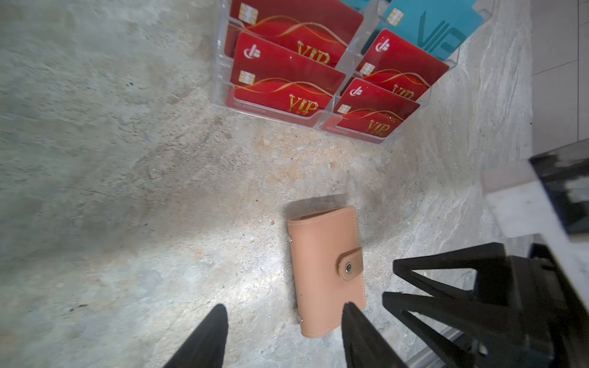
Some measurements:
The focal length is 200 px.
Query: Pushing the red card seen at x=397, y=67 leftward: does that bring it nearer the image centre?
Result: yes
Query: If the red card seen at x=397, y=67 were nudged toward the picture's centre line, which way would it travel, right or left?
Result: left
